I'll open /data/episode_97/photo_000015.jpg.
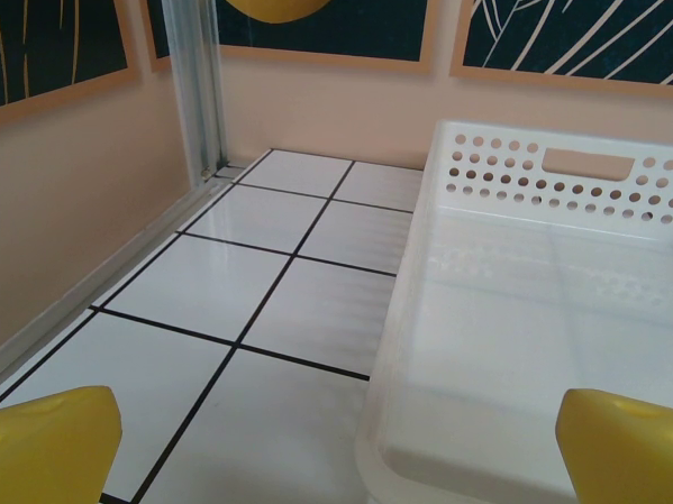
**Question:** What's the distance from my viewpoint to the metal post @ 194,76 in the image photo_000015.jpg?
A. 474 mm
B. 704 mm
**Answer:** A. 474 mm

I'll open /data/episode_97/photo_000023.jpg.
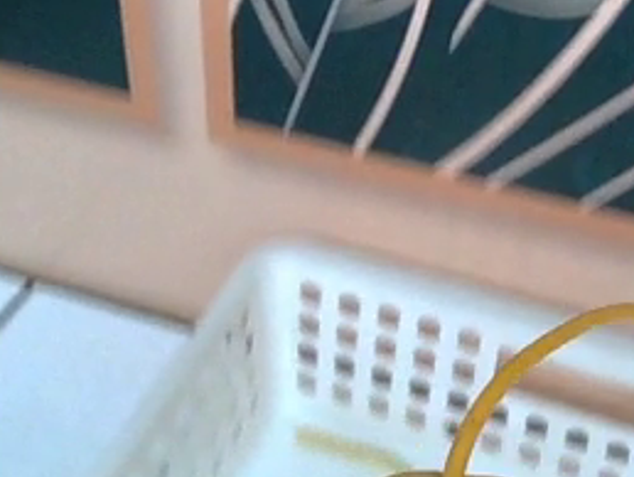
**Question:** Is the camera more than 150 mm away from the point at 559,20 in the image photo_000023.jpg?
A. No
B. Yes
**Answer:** B. Yes

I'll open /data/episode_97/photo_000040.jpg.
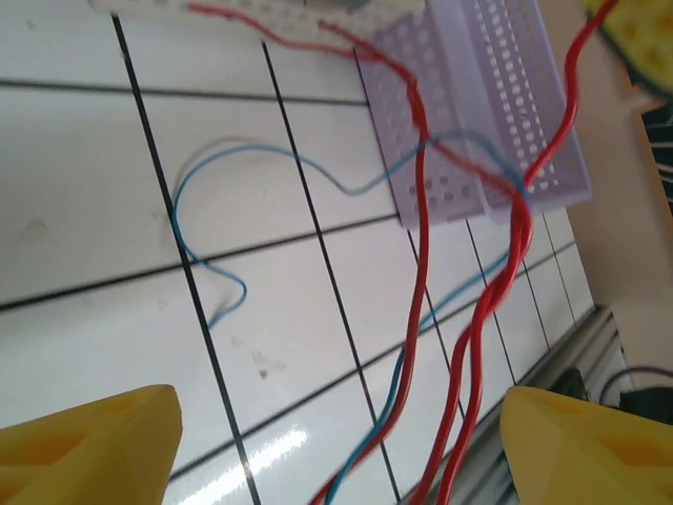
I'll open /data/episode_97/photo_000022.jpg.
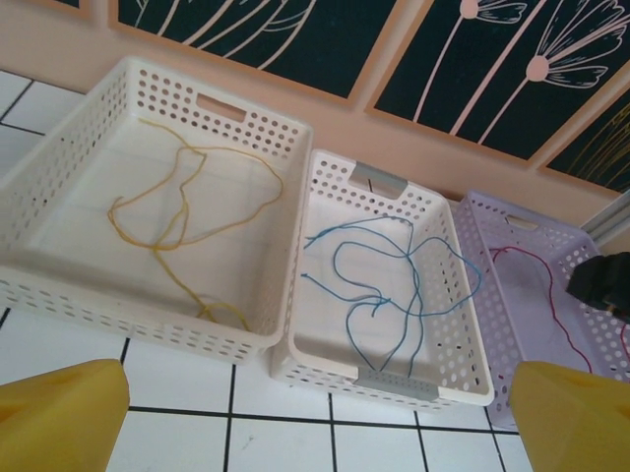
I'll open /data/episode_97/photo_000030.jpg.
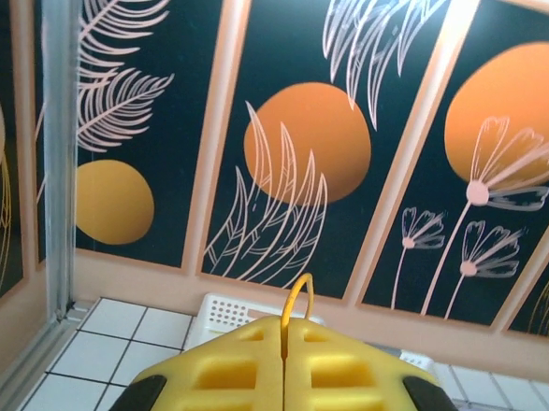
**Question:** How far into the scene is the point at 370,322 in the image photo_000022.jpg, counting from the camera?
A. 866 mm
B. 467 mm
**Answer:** B. 467 mm

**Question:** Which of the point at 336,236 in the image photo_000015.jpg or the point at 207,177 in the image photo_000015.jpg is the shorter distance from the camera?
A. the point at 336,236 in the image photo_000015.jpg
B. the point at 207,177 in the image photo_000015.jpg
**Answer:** A. the point at 336,236 in the image photo_000015.jpg

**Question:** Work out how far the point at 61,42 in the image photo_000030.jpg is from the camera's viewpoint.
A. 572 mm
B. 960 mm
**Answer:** A. 572 mm

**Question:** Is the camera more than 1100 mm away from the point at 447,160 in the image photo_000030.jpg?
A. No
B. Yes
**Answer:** A. No

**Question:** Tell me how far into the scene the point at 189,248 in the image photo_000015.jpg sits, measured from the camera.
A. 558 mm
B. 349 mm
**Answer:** B. 349 mm

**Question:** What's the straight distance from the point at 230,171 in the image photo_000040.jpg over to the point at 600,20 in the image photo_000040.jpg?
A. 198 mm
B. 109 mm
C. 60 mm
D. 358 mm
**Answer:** A. 198 mm

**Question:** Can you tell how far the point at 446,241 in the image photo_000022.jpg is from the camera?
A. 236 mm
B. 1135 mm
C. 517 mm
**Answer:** C. 517 mm

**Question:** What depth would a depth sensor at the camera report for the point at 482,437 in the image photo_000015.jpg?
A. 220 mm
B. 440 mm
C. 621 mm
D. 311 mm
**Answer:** A. 220 mm

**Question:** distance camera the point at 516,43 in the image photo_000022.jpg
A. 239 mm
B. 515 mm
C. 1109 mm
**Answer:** B. 515 mm

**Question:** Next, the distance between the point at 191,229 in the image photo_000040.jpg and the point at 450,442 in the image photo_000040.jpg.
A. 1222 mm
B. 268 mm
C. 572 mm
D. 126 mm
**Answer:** B. 268 mm

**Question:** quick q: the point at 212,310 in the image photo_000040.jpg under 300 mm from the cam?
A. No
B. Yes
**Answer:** B. Yes

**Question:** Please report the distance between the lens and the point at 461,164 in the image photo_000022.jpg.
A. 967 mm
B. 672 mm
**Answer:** B. 672 mm

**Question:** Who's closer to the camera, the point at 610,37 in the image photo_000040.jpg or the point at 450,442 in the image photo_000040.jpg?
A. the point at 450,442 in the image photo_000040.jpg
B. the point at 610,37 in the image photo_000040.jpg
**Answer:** B. the point at 610,37 in the image photo_000040.jpg

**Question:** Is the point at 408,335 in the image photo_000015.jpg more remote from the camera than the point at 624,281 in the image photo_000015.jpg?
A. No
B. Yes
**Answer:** A. No

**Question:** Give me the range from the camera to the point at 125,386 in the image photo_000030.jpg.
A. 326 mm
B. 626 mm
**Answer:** B. 626 mm

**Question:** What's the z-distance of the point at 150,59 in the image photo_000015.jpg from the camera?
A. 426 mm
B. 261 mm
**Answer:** A. 426 mm

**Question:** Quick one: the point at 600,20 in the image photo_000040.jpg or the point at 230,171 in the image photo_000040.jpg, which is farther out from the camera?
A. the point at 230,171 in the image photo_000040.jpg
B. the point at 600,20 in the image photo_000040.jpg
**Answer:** A. the point at 230,171 in the image photo_000040.jpg

